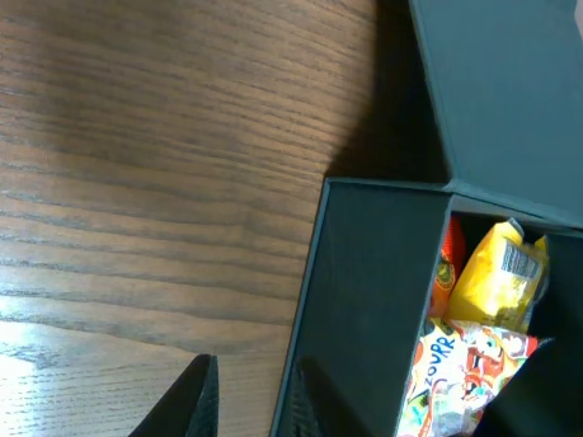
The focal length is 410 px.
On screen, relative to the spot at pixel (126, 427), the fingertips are higher.
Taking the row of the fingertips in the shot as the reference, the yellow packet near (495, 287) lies above it.
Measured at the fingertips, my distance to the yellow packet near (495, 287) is 8.2 inches.
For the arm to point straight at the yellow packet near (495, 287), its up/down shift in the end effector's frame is 2.6 inches down.
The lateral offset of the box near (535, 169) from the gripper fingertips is 5.6 inches to the right.
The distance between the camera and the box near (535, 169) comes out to 8.0 inches.
